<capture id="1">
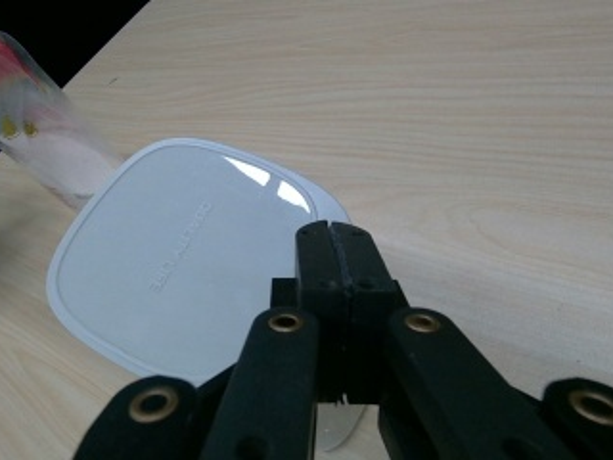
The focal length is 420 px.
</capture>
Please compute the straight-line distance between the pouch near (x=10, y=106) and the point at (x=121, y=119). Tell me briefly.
Looks like 239 mm.
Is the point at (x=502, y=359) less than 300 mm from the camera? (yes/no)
Yes.
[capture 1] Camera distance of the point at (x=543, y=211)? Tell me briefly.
Depth: 229 mm.
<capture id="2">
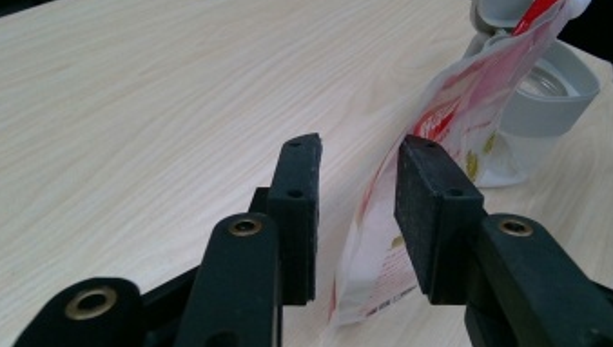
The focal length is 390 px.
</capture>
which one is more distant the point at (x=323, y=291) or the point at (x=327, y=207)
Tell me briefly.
It's the point at (x=327, y=207).
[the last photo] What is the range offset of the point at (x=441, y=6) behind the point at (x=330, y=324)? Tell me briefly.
That's about 280 mm.
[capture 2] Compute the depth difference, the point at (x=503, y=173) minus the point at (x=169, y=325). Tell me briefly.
The point at (x=503, y=173) is farther by 246 mm.
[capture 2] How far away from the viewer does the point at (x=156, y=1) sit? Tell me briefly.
466 mm or so.
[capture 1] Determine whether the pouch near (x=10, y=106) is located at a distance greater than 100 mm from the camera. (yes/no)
Yes.
